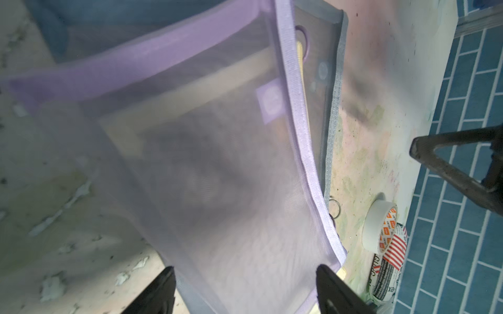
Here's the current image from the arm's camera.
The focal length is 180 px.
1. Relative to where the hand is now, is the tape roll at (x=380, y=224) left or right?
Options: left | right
right
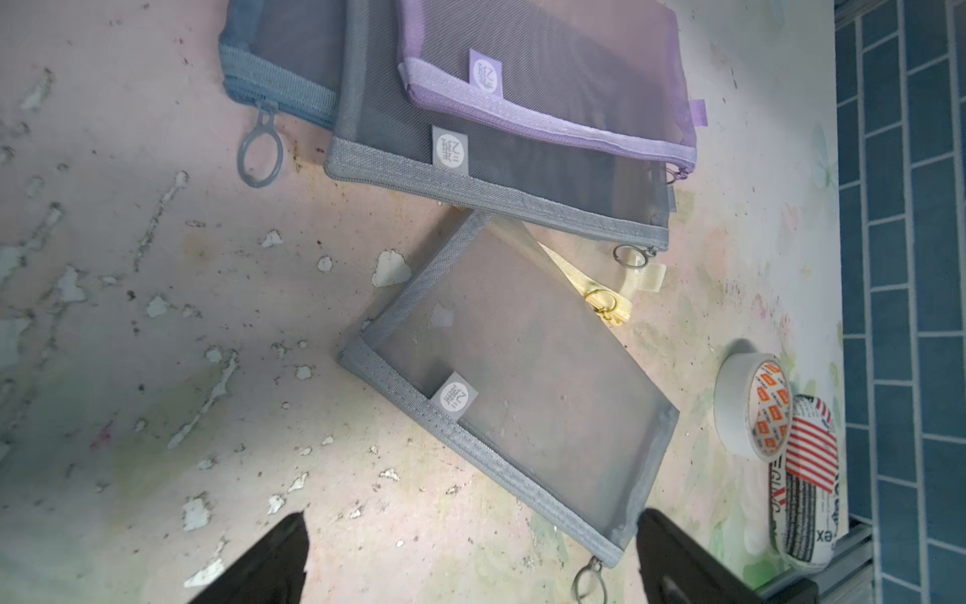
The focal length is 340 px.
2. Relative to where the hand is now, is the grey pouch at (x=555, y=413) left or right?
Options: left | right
right
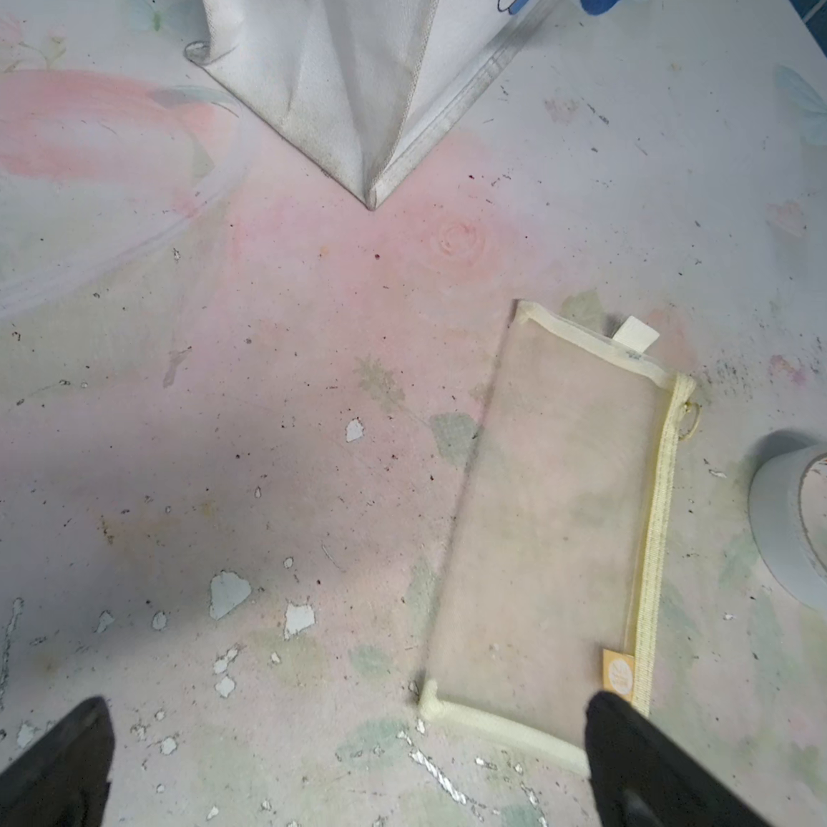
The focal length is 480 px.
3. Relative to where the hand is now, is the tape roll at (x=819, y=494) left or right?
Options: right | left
right
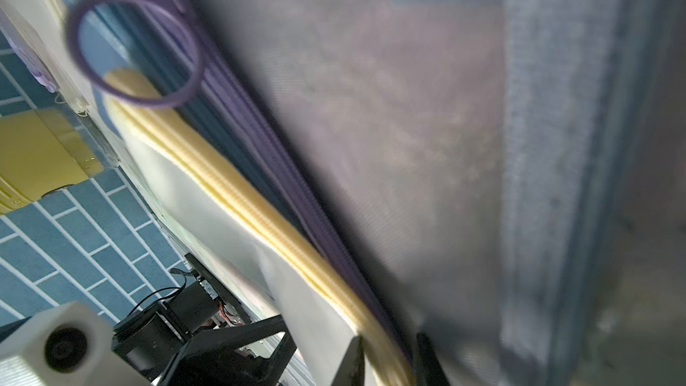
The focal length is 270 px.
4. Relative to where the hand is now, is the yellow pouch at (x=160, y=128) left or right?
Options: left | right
left
